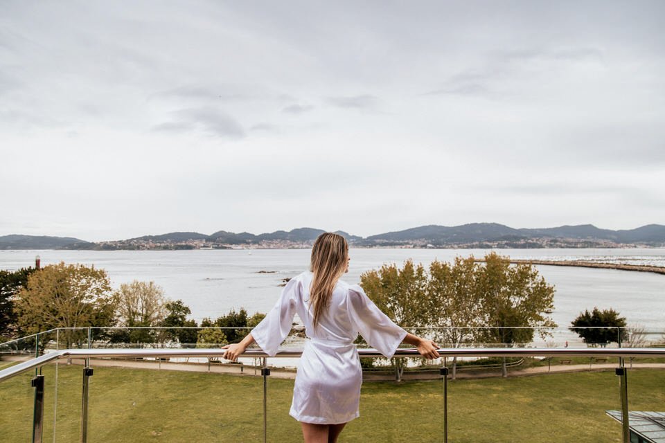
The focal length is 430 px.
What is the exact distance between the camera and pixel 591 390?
9.63 ft

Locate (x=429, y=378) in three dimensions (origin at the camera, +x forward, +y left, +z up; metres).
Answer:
(2.91, -0.66, -1.07)

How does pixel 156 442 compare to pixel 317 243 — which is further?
pixel 156 442

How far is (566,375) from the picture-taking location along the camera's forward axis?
3.09m

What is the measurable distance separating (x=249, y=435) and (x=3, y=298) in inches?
1998

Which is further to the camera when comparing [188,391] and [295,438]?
[188,391]

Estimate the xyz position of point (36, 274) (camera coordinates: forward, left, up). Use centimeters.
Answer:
(4019, 2770, -496)

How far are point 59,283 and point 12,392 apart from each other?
43657 mm

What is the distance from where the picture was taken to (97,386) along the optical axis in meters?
2.90

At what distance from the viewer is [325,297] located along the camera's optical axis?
1.88 m

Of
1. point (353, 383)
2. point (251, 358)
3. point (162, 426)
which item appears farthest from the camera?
point (162, 426)

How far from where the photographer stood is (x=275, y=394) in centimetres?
284

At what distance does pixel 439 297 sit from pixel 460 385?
37.4m

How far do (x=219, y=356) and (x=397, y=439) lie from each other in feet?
4.95

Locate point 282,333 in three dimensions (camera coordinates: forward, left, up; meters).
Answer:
(2.14, 0.25, -0.56)

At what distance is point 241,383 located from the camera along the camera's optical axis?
3.00 m

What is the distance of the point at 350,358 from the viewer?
76.1 inches

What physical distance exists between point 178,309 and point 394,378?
4810cm

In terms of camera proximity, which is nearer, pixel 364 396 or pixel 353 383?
pixel 353 383

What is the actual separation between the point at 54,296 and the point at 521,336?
40635 millimetres

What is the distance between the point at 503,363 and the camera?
3104 millimetres

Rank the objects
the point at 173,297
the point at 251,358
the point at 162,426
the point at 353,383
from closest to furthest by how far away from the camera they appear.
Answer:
1. the point at 353,383
2. the point at 251,358
3. the point at 162,426
4. the point at 173,297

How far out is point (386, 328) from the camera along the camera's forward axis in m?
2.07
